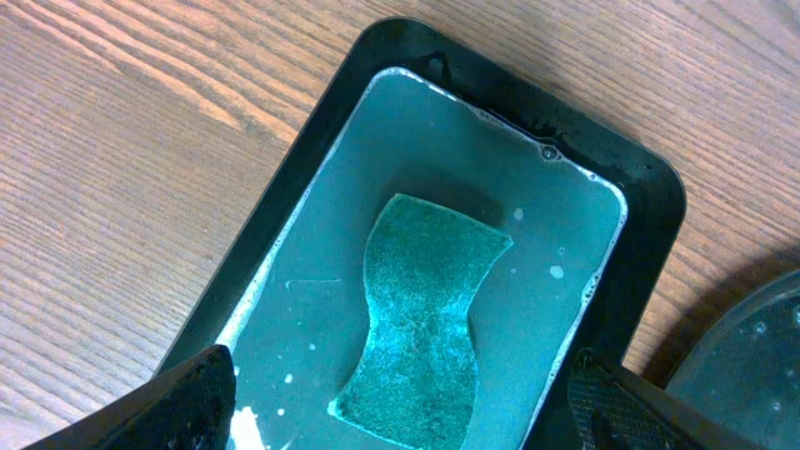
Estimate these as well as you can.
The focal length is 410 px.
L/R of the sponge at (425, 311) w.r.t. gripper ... right
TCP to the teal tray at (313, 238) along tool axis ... 5.0 inches
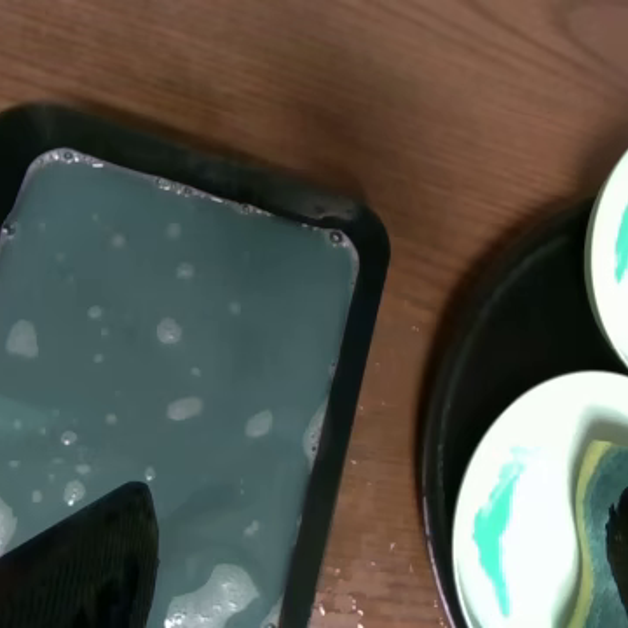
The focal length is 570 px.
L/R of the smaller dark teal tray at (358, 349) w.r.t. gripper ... left
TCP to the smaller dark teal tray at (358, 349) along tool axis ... 7.5 inches
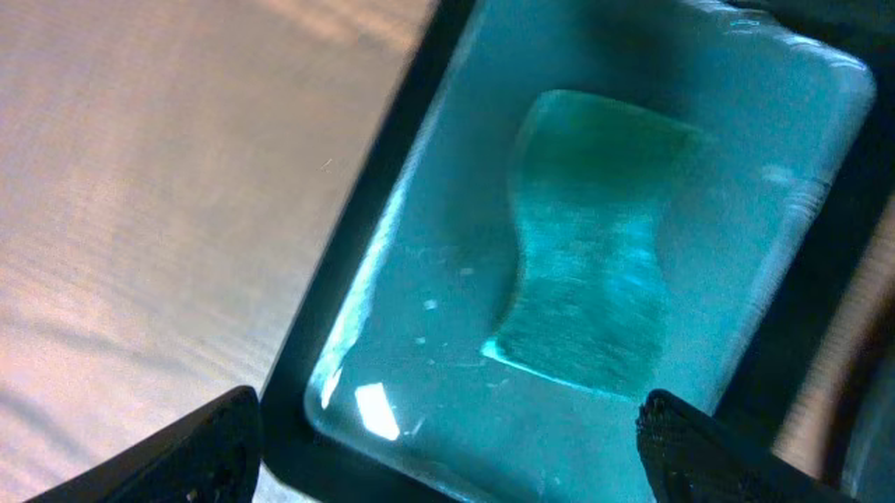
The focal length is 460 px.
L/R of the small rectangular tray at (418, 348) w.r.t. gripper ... left
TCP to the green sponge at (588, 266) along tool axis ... 3.5 inches
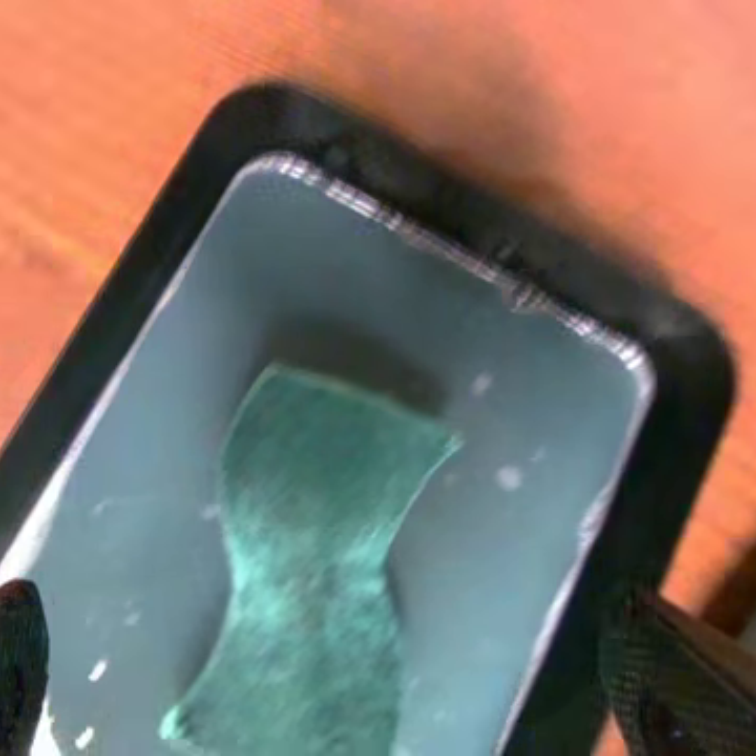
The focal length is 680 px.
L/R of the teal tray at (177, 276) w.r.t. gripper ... left
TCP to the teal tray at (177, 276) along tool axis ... 6.1 inches
